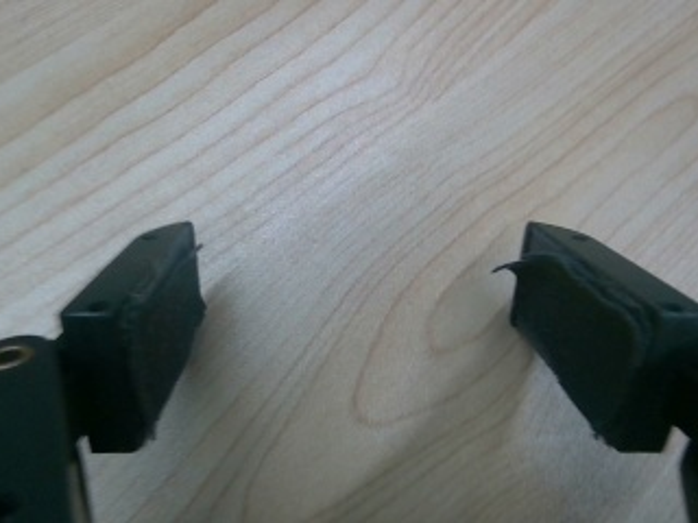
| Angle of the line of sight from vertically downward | 24 deg |
